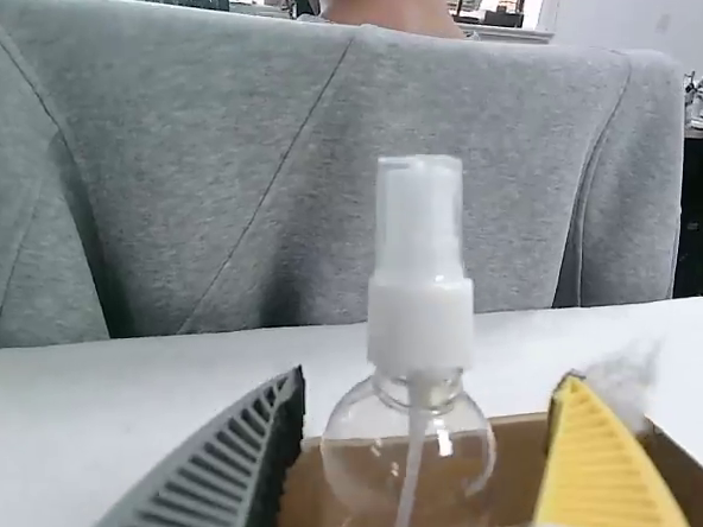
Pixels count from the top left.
Pixel [667, 226] appears at a camera distance of 16.3 in.
From the viewpoint of this photo, pixel [196, 497] is 3.3 in away.
Between pixel [513, 520] and pixel [169, 278], the lens is nearest to pixel [513, 520].
